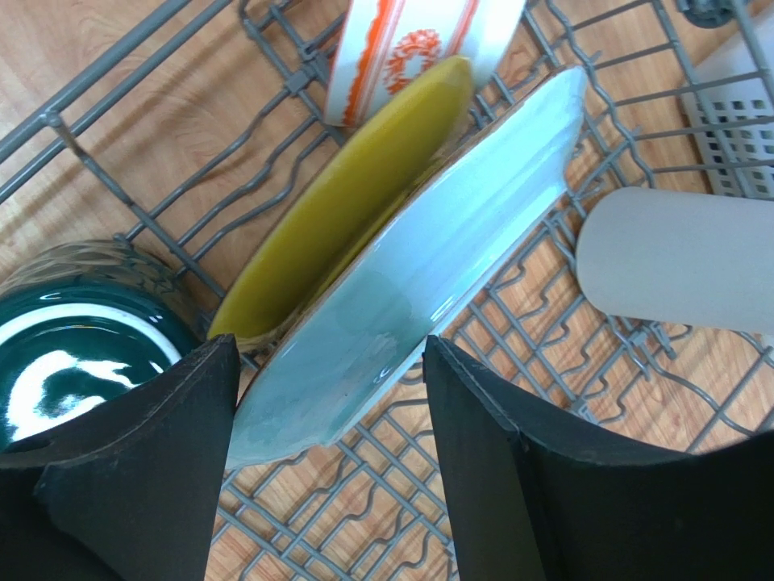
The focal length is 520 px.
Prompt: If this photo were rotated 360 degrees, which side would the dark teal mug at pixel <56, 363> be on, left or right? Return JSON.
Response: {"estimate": "left"}

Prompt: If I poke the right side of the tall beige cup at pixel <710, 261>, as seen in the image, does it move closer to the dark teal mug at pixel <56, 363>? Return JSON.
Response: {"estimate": "yes"}

